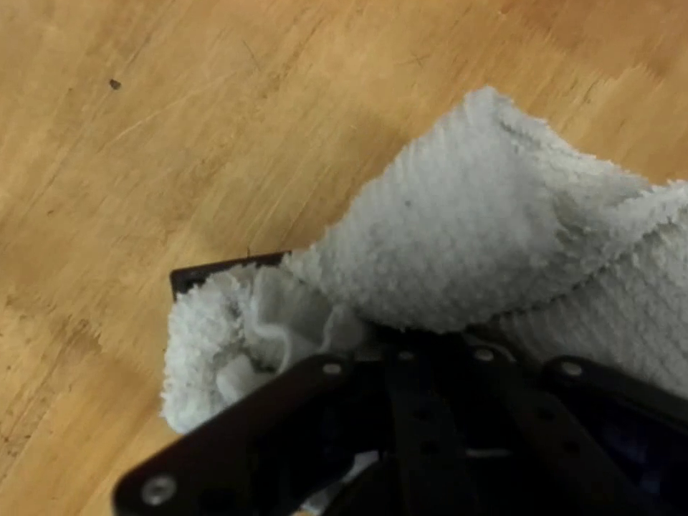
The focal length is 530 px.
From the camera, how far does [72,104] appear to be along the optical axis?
0.281 meters

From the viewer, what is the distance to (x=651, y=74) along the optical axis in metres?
0.304

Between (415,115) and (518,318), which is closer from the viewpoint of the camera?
(518,318)

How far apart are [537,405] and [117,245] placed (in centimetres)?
24.6

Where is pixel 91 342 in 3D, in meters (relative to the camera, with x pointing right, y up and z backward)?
(-0.140, -0.047, -0.284)

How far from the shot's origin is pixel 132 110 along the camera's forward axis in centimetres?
28.3

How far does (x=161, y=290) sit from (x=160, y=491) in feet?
0.712

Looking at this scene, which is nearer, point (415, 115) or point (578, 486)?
point (578, 486)

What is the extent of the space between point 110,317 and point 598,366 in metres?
0.247

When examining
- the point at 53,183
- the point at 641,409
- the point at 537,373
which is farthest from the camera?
the point at 53,183

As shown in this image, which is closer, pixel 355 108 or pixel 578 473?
pixel 578 473

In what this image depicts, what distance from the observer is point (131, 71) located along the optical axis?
28.3 cm

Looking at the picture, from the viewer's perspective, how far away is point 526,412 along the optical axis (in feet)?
0.326

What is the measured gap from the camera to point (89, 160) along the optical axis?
0.282 m

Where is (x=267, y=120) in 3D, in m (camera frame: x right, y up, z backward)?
(-0.042, 0.076, -0.289)

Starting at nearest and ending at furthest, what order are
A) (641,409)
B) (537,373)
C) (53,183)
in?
(641,409)
(537,373)
(53,183)

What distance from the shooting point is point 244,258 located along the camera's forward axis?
28.8cm

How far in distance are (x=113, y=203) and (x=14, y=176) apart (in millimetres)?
55

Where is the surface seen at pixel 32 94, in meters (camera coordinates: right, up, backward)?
(-0.170, 0.089, -0.279)

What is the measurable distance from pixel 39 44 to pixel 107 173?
0.079 meters

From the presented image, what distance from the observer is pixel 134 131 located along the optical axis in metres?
0.283

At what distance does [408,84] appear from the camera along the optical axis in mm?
294

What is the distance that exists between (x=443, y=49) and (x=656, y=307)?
0.689ft
